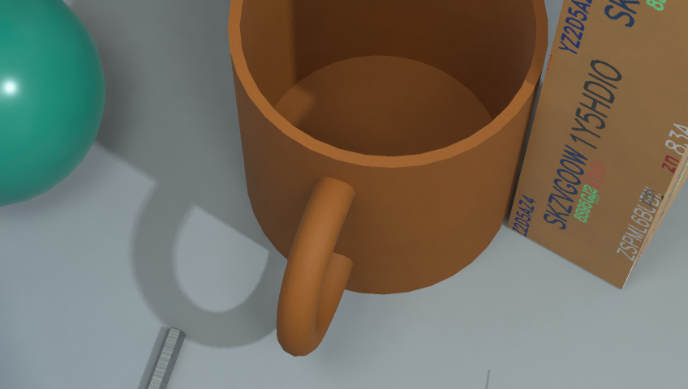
Q: whats closer to the camera the point at 312,247 or the mug @ 384,109
A: The point at 312,247.
Q: What's the range from the camera to the point at 8,345?
A: Roughly 44.1 cm.
Q: Nearer to camera: the point at 609,76, or the point at 53,224?
A: The point at 609,76.
Q: Could you estimate how far the point at 236,134 is from the camera?
A: Roughly 47.0 cm.
Q: distance camera the point at 432,277
A: Roughly 44.3 cm.
